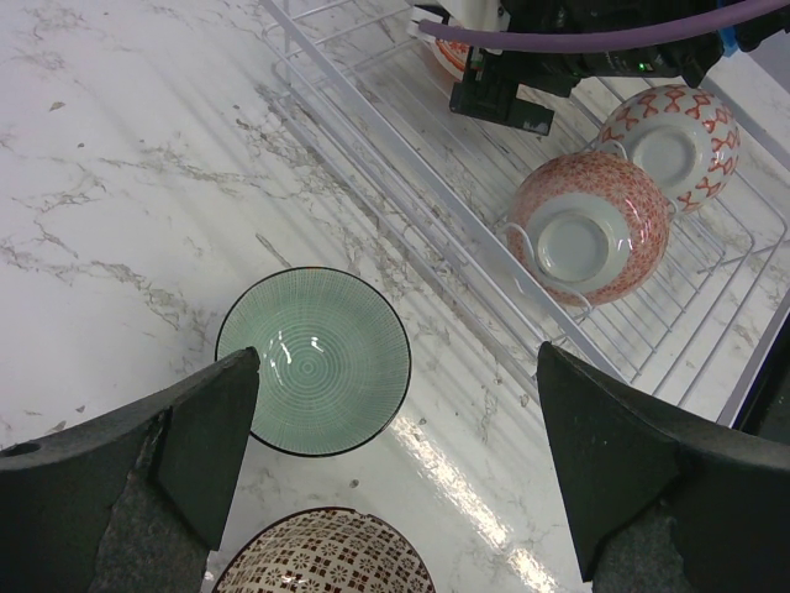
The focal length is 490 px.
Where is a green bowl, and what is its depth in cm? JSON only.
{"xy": [330, 340], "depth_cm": 32.7}
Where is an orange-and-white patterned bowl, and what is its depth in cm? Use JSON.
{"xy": [588, 225], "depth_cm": 30.9}
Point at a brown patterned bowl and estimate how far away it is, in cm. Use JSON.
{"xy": [327, 550], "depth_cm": 27.4}
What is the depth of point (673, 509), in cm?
7.4
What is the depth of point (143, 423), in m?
0.088
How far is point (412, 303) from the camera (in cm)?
37.6
